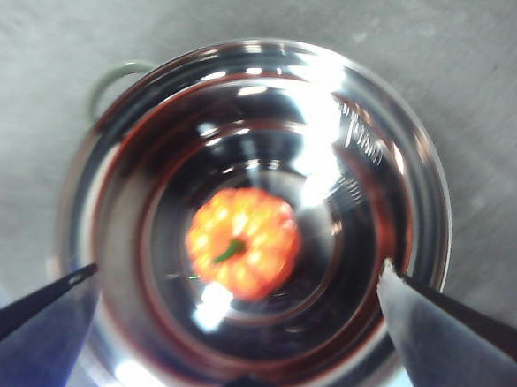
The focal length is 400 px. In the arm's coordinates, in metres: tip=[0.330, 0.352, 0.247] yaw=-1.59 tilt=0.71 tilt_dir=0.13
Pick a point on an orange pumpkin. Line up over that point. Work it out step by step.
Orange pumpkin: pixel (243, 242)
Where the gripper would land: (270, 308)
Gap right in the picture ~ -0.014 m
Gap up in the picture ~ 0.039 m
Picture right, in the arm's axes = (cos(yaw), sin(yaw)) = (cos(-1.59), sin(-1.59)) = (-0.019, -1.000)
Picture up, in the arm's axes = (-sin(yaw), cos(yaw)) = (1.000, -0.019)
Move = gap right * picture right + gap up * picture up = -0.014 * (-0.019, -1.000) + 0.039 * (1.000, -0.019) = (0.039, 0.013) m
New position = tip + move = (0.330, 0.352) + (0.039, 0.013) = (0.369, 0.365) m
Distance to move = sqrt(0.039**2 + 0.013**2) = 0.041 m
Lined up to begin with (within 0.02 m)? 0.041 >= 0.02, so no
